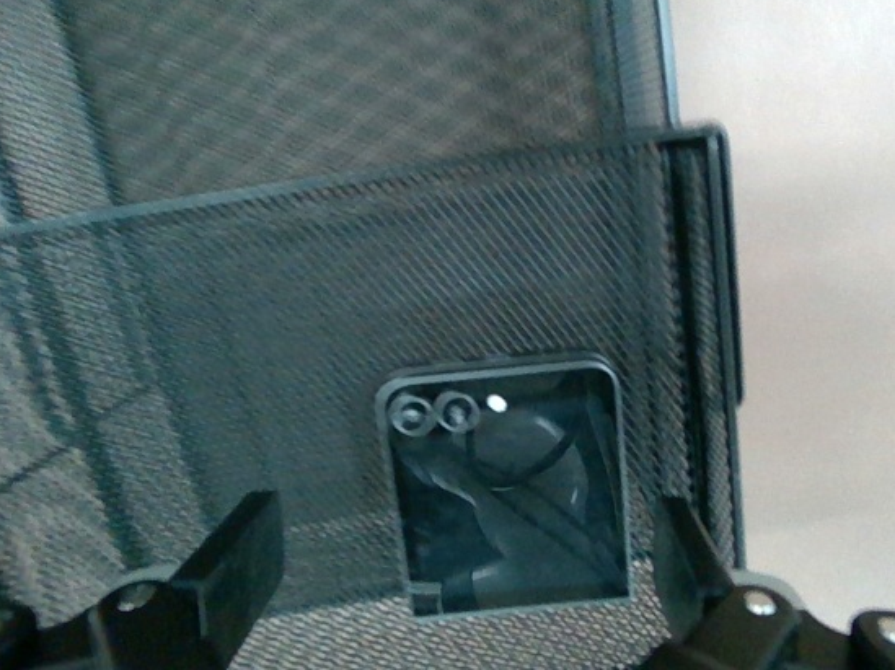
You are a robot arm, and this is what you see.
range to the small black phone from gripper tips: 2.9 centimetres
